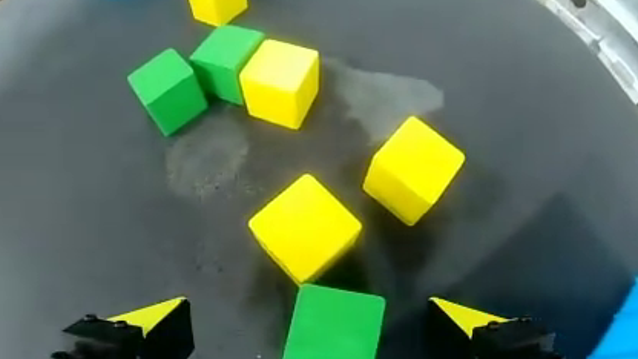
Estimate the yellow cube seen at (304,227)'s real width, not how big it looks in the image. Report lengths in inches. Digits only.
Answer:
1.2
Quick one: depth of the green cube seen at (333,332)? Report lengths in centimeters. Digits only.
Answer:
9.6
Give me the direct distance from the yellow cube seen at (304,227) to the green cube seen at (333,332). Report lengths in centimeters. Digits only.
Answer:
3.7
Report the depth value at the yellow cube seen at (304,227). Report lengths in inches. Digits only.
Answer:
4.4
